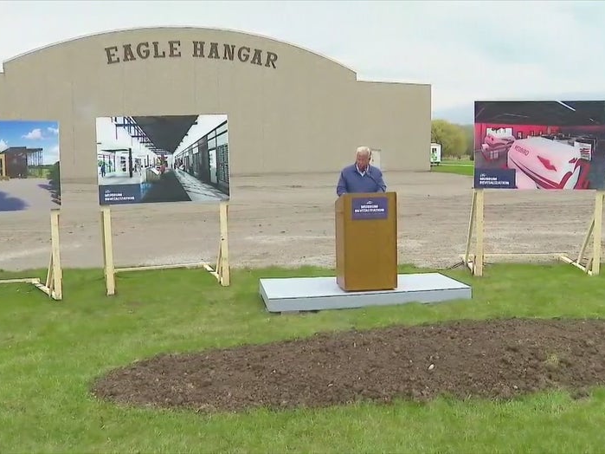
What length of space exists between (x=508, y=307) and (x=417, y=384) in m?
3.29

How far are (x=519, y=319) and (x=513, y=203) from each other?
20.2 meters

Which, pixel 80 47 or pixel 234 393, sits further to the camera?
pixel 80 47

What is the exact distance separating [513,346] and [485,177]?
5169 millimetres

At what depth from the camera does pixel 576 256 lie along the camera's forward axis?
40.2ft

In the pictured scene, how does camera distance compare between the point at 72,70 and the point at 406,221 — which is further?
the point at 72,70

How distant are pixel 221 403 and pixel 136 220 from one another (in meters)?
16.5

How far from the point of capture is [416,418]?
4504 mm

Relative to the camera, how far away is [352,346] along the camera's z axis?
5671 mm

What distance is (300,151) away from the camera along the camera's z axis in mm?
37218

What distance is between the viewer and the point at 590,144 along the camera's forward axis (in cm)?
1036

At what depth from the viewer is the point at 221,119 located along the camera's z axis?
9531 mm

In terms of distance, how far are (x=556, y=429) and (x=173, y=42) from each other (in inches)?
1322

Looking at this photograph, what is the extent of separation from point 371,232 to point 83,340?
11.0 ft

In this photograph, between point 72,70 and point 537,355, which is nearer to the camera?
point 537,355

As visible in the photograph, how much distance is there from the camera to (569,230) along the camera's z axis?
1709 cm

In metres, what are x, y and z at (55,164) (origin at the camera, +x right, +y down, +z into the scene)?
(-3.17, -0.81, 8.83)

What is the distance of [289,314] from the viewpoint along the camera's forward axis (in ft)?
25.1

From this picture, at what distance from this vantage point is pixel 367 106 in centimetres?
3850

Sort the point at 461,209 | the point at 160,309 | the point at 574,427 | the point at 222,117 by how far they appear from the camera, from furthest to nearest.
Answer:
1. the point at 461,209
2. the point at 222,117
3. the point at 160,309
4. the point at 574,427

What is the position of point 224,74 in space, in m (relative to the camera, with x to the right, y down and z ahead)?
(-4.03, -7.90, 35.92)

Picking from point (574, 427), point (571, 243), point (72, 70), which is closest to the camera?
point (574, 427)

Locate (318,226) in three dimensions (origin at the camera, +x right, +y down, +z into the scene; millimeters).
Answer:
(402, -11, 18175)
